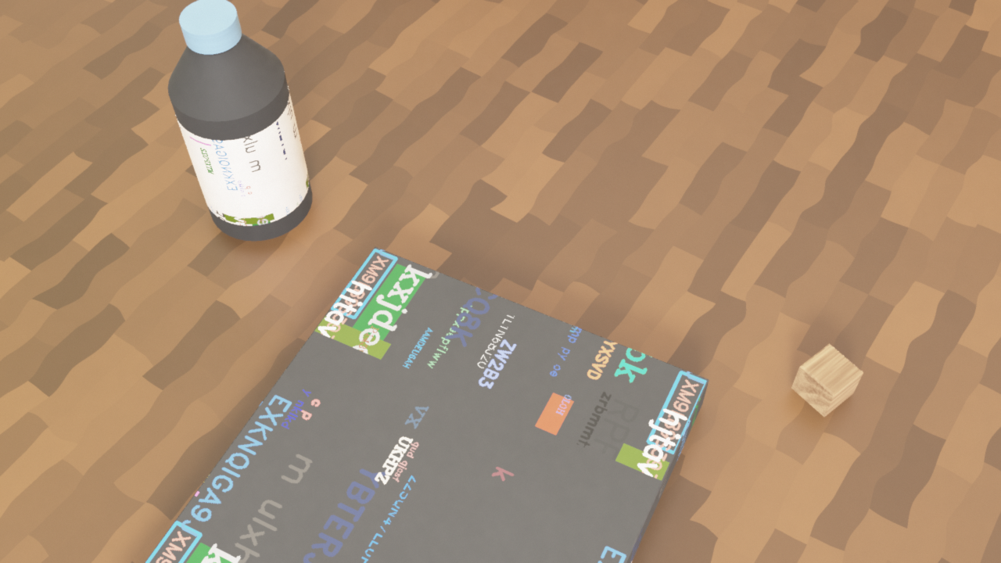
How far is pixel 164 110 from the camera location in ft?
2.415

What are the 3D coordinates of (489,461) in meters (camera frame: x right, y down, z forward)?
(-0.005, 0.091, 0.542)

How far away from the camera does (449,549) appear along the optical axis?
515 mm

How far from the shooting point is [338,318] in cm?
59.7

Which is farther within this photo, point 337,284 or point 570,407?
point 337,284

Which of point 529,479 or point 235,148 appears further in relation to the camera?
point 235,148

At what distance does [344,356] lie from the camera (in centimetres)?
58.2

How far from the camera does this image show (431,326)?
1.944ft

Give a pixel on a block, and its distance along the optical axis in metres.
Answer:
(826,380), 0.572 metres

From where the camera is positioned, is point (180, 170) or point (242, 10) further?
point (242, 10)

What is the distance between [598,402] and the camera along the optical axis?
56.2cm

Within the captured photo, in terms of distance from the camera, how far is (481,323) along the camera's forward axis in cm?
59.3

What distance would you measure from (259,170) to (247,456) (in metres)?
0.169

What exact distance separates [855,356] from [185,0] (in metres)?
0.542

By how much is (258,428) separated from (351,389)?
0.052 metres

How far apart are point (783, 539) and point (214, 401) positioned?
1.027 feet

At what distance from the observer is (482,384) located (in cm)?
57.0

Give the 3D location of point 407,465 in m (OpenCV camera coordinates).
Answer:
(-0.047, 0.093, 0.542)
